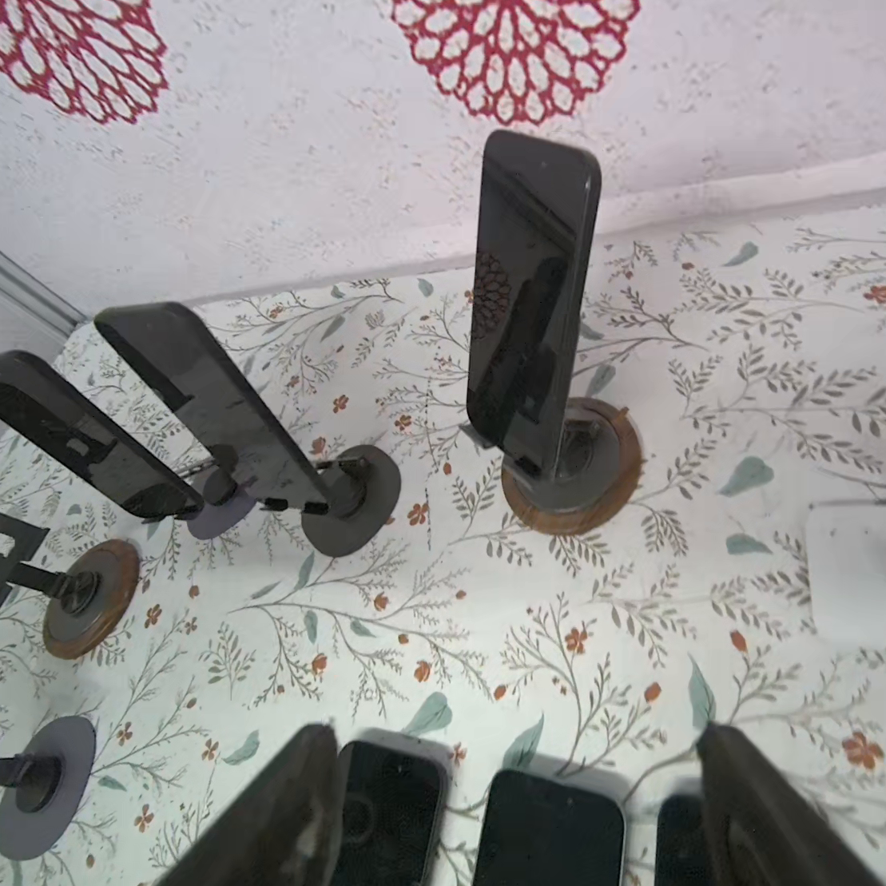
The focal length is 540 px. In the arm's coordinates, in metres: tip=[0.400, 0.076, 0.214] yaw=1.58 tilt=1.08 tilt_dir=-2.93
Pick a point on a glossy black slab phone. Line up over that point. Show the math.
Glossy black slab phone: at (11, 382)
Where the gripper would land: (665, 797)
Gap right in the image ≈ -0.332 m
Gap up in the image ≈ 0.200 m
Image right, in the arm's axes = (cos(yaw), sin(yaw)) = (cos(1.58), sin(1.58)) = (-0.009, 1.000)
Image up, in the arm's axes = (-sin(yaw), cos(yaw)) = (-1.000, -0.009)
Move = gap right · image right + gap up · image up = -0.332 · (-0.009, 1.000) + 0.200 · (-1.000, -0.009) = (-0.197, -0.334) m
New position = tip + move = (0.400, 0.076) + (-0.197, -0.334) = (0.203, -0.258) m
Distance to move = √((-0.197)² + (-0.334)²) = 0.388 m
Lined up before moving (within 0.02 m)? 0.388 ≥ 0.02, so no
